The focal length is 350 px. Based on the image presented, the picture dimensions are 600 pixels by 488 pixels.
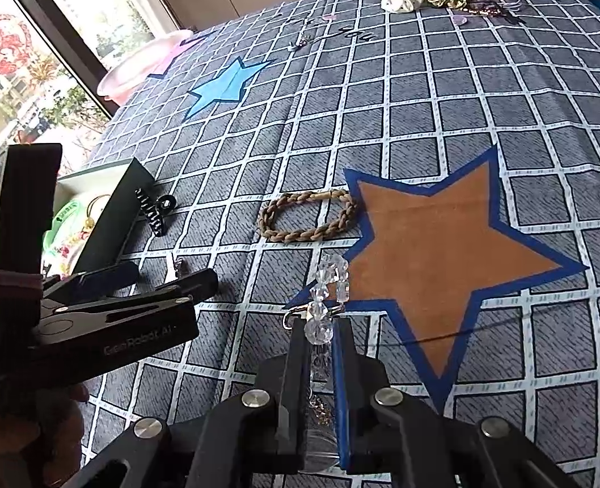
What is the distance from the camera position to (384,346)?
166 mm

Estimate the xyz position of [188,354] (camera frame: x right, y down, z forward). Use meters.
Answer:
(-0.072, 0.070, 0.208)

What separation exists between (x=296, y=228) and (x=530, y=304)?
149 mm

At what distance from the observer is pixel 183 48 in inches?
23.73

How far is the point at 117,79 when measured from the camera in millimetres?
1106

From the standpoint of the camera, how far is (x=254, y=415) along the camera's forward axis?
0.072 m

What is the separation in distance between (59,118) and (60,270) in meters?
1.093

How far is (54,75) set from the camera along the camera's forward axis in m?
0.987

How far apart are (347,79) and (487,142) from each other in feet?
0.513

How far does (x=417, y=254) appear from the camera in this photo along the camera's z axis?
0.608ft

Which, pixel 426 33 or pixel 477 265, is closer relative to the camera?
pixel 477 265

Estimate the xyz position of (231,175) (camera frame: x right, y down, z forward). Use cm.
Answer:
(-5.9, -5.8, 28.8)

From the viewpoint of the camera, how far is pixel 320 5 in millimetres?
460

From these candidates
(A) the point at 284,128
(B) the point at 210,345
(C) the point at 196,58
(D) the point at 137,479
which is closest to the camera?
(D) the point at 137,479

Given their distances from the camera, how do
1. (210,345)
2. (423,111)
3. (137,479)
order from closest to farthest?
(137,479) → (210,345) → (423,111)

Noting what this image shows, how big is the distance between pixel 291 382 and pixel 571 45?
1.277 ft

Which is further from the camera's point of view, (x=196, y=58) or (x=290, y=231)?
(x=196, y=58)

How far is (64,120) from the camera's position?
1.061m

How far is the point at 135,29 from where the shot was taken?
1.280 m

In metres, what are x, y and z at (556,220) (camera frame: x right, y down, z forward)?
(0.145, -0.013, 0.159)

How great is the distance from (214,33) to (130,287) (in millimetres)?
550

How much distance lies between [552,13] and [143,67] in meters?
1.383
